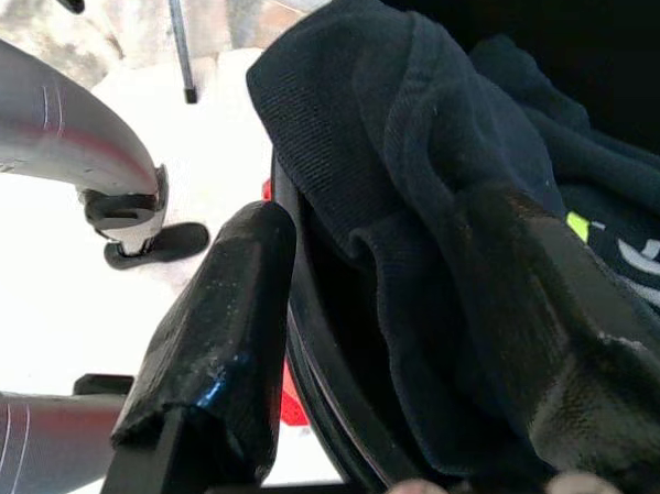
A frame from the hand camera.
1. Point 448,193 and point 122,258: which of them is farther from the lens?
Point 122,258.
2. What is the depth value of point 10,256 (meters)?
0.785 m.
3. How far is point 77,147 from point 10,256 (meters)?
0.567 m.
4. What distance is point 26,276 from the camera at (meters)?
0.777 m.
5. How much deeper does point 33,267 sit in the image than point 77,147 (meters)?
0.421 m.
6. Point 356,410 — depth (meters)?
0.114 m.
